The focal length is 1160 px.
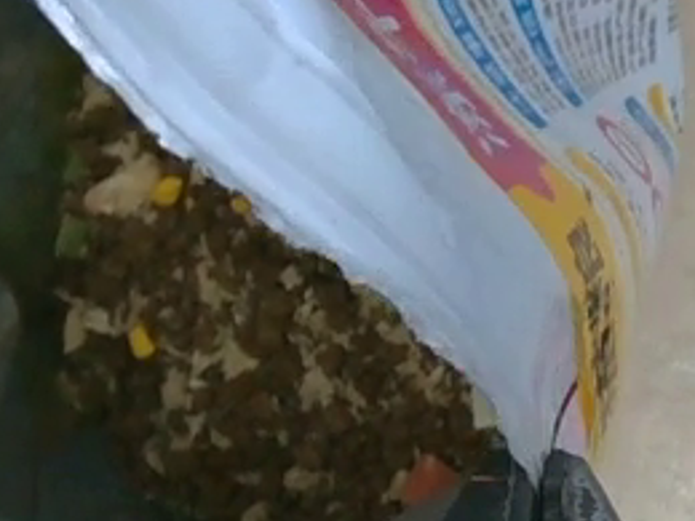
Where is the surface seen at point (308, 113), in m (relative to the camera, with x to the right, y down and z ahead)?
(-0.004, -0.016, 0.133)

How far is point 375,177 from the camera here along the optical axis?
13.4 cm

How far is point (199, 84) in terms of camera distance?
130 millimetres

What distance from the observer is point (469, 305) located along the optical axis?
0.136 meters

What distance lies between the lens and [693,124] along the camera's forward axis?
391 mm

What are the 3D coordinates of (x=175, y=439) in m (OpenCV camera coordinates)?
(-0.068, 0.073, 0.486)

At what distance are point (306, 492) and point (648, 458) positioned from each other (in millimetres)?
137

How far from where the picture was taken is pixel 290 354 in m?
0.460

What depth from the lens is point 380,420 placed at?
445mm

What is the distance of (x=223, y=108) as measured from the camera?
0.428 feet

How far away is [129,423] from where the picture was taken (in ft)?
1.619

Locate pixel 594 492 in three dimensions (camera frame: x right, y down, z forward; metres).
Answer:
(0.028, 0.026, 0.127)

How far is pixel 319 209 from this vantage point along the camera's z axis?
0.133 m
